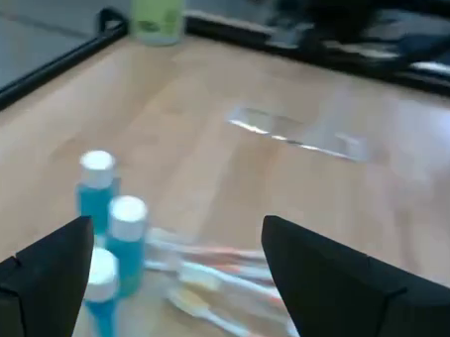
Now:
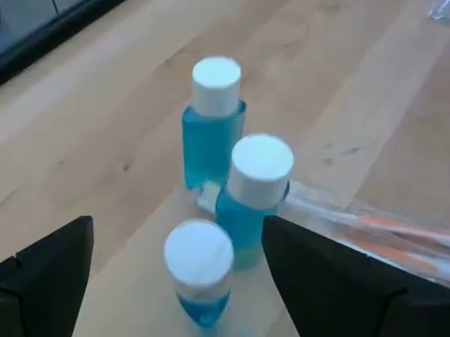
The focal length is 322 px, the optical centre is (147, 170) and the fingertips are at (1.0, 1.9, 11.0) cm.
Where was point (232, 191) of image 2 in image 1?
[113, 233]
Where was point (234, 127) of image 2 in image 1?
[113, 193]
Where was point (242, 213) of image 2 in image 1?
[122, 246]
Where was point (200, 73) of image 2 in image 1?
[87, 161]
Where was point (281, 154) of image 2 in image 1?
[138, 206]
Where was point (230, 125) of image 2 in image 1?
[110, 192]
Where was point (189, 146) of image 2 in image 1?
[85, 208]
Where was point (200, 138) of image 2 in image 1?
[91, 202]
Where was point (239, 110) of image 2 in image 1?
[114, 183]
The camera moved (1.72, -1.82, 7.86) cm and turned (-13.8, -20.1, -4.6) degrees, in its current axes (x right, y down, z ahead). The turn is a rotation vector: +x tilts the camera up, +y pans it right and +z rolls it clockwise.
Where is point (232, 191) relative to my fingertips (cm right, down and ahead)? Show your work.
In image 1: (113, 233)
Lens distortion: small
With the camera's turn undone = (113, 233) rotated by (13.8, 20.1, 4.6) degrees = (226, 156)
Shift in y = 156 - 191 = -35 px
Pixels from centre = 156 - 170 = -14 px
Depth = (focal length · move down - pixels from centre · move ahead) / shift = (322 · (-1.82) - (-14) · 7.86) / (-35) = (-586.04 - (-110.04)) / (-35) = -476 / (-35) = 13.6 cm
Right of the camera = (x - centre x) · depth / focal length = (232 - 147) · 13.6 / 322 = 3.6 cm
Down from the camera = (y - centre y) · depth / focal length = (191 - 170) · 13.6 / 322 = 0.9 cm
Offset = (right, down, depth) - fingertips = (3.6, 0.9, 13.6) - (1.0, 1.9, 11.0) = (2.6, -1.0, 2.6) cm
Between the fingers? no
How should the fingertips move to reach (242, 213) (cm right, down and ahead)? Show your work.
In image 1: (122, 246)
Lens distortion: small
With the camera's turn undone = (122, 246) rotated by (13.8, 20.1, 4.6) degrees = (234, 170)
Shift in y = 170 - 213 = -43 px
Pixels from centre = 170 - 170 = 0 px
Depth = (focal length · move down - pixels from centre · move ahead) / shift = (322 · (-1.82) - 0 · 7.86) / (-43) = (-586.04 - 0) / (-43) = -586.04 / (-43) = 13.6 cm
Right of the camera = (x - centre x) · depth / focal length = (242 - 147) · 13.6 / 322 = 4.0 cm
Down from the camera = (y - centre y) · depth / focal length = (213 - 170) · 13.6 / 322 = 1.8 cm
Offset = (right, down, depth) - fingertips = (4.0, 1.8, 13.6) - (1.0, 1.9, 11.0) = (3.0, -0.1, 2.6) cm
Between the fingers? no
